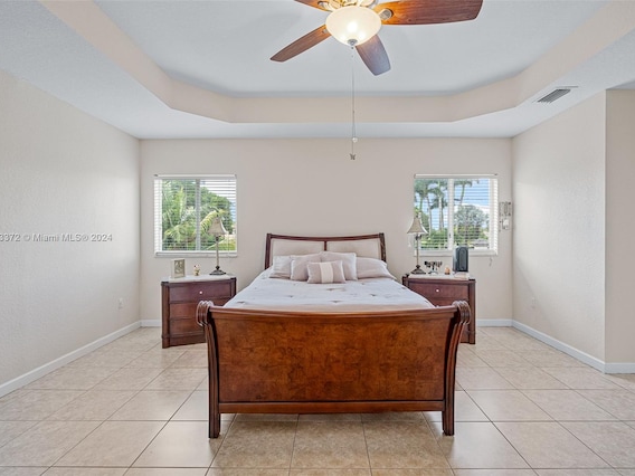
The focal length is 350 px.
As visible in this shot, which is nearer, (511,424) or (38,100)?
(511,424)

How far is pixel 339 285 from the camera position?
154 inches

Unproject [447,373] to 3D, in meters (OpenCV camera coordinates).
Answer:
(0.88, 0.92, 2.37)

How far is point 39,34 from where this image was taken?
2498mm

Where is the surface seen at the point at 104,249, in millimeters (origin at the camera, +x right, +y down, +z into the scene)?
(-2630, 144, 4454)

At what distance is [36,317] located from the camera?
3427 millimetres

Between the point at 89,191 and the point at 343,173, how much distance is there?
10.5ft

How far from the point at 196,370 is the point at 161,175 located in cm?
296

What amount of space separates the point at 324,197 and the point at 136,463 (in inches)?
148

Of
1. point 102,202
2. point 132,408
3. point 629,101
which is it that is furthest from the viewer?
point 102,202

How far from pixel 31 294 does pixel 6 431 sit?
1.31 meters

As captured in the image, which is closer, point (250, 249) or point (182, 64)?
point (182, 64)

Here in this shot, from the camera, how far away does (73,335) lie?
3895 mm

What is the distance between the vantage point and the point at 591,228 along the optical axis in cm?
358

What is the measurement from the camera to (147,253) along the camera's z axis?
524 centimetres

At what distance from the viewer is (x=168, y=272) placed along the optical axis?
525 cm

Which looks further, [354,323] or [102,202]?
[102,202]

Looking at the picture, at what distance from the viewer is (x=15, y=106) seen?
3.22m

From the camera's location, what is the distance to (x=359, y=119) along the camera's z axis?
173 inches

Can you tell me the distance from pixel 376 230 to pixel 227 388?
10.8ft

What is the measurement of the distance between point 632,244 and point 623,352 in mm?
1065

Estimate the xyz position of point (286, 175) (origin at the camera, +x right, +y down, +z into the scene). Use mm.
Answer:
(-440, -901, 5146)

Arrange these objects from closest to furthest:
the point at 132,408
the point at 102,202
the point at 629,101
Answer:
the point at 132,408 < the point at 629,101 < the point at 102,202
